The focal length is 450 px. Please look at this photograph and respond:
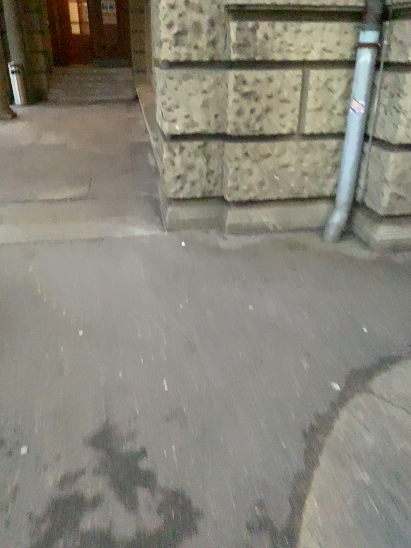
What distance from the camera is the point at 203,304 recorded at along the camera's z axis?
277 cm

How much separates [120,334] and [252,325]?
74cm

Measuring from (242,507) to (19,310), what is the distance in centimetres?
177

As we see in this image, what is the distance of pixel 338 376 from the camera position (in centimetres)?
217

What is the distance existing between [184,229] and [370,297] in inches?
64.0

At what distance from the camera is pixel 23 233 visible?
380 cm

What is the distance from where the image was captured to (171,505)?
1559 mm

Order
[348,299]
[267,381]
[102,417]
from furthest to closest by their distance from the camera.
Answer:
[348,299], [267,381], [102,417]

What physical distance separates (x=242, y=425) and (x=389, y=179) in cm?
218

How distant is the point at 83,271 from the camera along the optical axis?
3.15m

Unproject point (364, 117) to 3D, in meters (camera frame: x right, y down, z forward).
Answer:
(1.16, -1.10, 3.31)

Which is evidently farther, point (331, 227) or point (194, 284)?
point (331, 227)

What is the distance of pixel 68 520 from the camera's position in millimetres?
1513

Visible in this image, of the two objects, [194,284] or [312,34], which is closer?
[194,284]

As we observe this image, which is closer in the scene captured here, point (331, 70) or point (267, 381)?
point (267, 381)

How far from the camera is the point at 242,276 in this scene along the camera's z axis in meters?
3.09

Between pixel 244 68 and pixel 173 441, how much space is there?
8.71 feet

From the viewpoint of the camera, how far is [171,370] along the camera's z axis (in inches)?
87.1

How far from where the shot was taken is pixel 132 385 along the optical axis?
2.12 m

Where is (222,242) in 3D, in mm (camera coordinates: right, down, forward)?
(142, -206, 3590)

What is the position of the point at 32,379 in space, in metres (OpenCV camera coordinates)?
(-0.82, 0.52, 2.15)

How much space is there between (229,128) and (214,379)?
2110 mm

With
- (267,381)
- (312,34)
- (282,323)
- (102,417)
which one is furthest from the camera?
(312,34)
